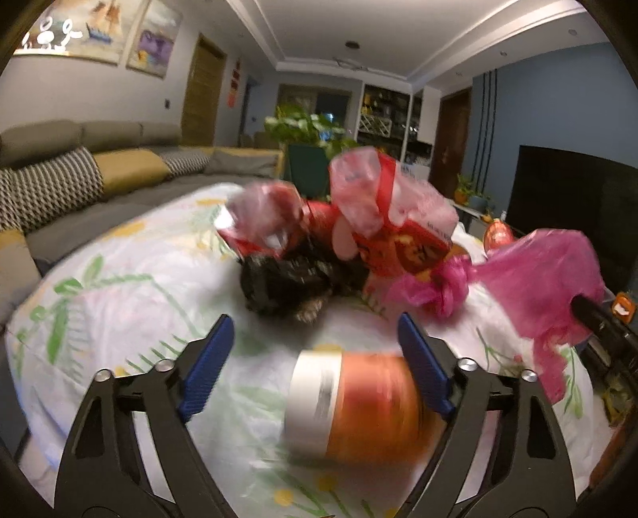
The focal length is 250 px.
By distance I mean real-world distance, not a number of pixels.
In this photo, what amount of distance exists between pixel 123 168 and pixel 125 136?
42.6 centimetres

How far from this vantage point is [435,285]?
20.8 centimetres

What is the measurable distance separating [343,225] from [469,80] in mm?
4143

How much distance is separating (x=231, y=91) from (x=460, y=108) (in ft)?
12.120

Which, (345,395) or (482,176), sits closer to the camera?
(345,395)

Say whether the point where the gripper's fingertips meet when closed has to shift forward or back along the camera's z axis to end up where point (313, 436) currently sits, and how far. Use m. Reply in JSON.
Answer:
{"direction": "back", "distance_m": 0.050}

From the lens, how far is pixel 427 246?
17.7 cm

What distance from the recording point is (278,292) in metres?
0.169

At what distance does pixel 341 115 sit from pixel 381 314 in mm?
5119

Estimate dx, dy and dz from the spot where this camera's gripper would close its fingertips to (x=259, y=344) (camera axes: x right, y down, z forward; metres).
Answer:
(-0.041, 0.031, 0.035)

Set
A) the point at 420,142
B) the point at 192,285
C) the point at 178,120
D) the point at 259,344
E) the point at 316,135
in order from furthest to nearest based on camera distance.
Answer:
the point at 420,142
the point at 178,120
the point at 316,135
the point at 192,285
the point at 259,344

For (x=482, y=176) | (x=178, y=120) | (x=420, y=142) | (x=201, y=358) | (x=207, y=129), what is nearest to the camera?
(x=201, y=358)

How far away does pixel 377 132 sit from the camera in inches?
174.71

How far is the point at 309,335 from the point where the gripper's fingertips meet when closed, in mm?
60

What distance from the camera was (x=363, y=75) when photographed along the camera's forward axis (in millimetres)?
3875

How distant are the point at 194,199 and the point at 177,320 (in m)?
0.338

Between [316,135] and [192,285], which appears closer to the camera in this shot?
[192,285]

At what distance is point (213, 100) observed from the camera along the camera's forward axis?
271.5cm

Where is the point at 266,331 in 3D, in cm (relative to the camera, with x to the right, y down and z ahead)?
(-3.8, 5.9, 17.8)

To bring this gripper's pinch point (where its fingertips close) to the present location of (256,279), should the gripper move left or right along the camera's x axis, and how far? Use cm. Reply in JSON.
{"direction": "left", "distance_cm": 3.9}

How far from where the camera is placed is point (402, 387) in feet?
0.291

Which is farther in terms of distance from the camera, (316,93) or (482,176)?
(316,93)

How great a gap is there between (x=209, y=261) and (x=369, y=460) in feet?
0.750

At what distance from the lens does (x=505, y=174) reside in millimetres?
1986

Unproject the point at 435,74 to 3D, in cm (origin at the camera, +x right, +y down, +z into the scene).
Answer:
(193.7, -293.8, 280.1)

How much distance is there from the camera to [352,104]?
13.966 feet

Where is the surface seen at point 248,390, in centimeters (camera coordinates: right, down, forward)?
(-4.3, 8.5, 13.1)
